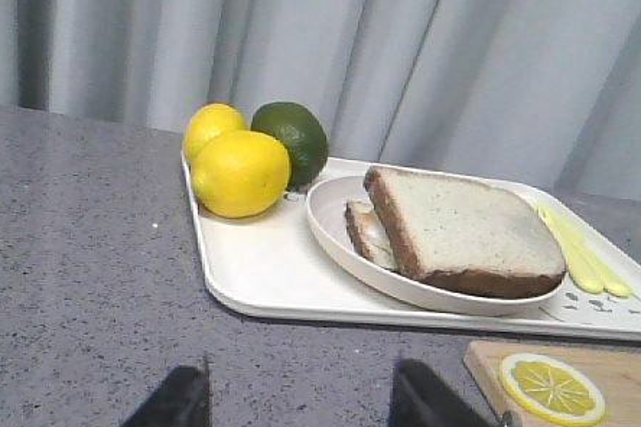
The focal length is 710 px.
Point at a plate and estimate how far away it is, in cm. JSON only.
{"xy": [326, 199], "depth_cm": 57.7}
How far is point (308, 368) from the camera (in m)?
0.395
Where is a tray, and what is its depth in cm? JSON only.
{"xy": [269, 269], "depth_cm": 48.5}
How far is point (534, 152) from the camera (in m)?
0.790
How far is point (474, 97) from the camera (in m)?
0.767
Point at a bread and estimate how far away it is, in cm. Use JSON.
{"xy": [464, 235], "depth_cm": 49.3}
